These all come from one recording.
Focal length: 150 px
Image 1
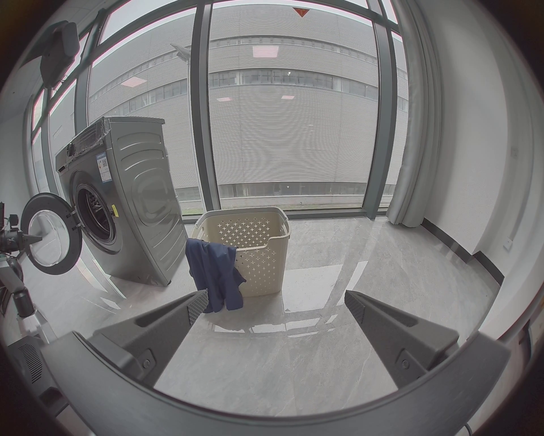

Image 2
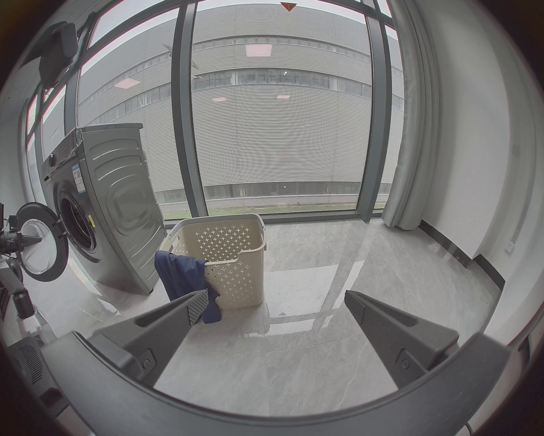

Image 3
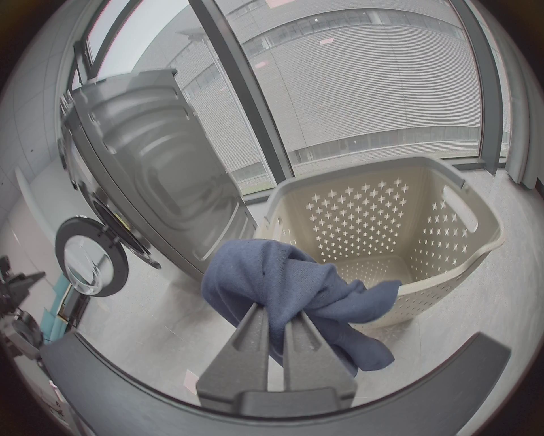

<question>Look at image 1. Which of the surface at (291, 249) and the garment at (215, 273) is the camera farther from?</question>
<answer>The surface at (291, 249)</answer>
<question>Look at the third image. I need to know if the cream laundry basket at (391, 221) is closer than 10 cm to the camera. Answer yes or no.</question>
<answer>No</answer>
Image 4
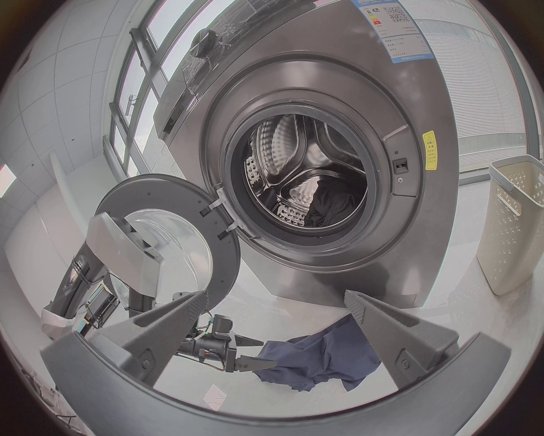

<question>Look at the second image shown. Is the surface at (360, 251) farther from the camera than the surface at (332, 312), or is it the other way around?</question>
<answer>The surface at (360, 251)</answer>
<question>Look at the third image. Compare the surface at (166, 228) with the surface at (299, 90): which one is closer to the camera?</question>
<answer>The surface at (166, 228)</answer>
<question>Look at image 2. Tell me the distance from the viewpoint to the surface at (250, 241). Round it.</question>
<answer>70 cm</answer>
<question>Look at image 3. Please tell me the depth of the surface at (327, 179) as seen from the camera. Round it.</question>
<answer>31 cm</answer>
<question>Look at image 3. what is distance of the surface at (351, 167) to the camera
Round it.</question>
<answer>29 cm</answer>
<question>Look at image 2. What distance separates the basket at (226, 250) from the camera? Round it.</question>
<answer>72 cm</answer>
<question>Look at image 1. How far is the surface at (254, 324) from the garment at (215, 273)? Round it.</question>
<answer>29 cm</answer>
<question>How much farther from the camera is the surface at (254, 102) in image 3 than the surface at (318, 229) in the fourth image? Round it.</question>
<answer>19 cm</answer>
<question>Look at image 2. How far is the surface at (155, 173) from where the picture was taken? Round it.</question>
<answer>101 cm</answer>
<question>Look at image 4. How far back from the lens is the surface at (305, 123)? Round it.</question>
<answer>43 cm</answer>
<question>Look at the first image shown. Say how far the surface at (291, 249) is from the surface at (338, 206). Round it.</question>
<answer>77 cm</answer>
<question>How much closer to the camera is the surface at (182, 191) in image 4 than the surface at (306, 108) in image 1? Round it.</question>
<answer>65 cm</answer>
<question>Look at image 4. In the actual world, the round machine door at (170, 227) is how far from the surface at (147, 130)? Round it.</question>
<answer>234 cm</answer>
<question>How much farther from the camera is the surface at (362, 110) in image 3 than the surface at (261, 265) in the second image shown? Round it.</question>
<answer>10 cm</answer>
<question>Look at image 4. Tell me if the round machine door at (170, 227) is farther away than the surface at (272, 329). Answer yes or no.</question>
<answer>No</answer>
